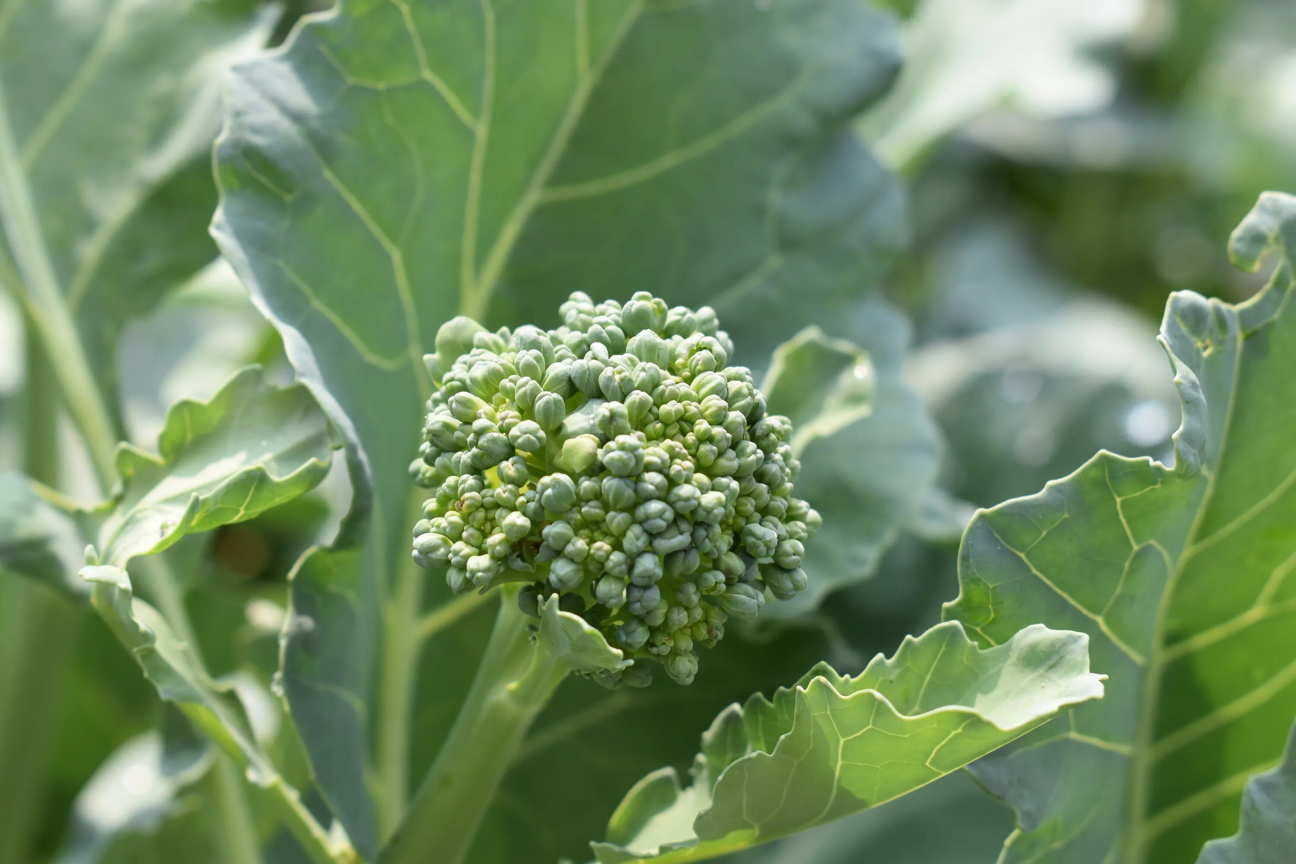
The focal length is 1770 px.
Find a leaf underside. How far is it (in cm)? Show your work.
Location: (218, 465)
Endpoints: (99, 535), (319, 408)
Size in the image = sqrt((319 - 99)^2 + (535 - 408)^2) = 254 px
Physical size ≈ 3.4 cm
Distance from the camera = focal length * physical size / size in the image = 1770 * 3.4 / 254 = 23.7 cm
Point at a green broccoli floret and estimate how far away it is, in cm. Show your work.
Location: (613, 474)
Endpoints: (427, 362), (804, 579)
Size in the image = sqrt((804 - 427)^2 + (579 - 362)^2) = 435 px
Physical size ≈ 5.3 cm
Distance from the camera = focal length * physical size / size in the image = 1770 * 5.3 / 435 = 21.6 cm
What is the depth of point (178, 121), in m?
0.30
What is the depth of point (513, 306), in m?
0.28
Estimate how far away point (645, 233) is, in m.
0.28
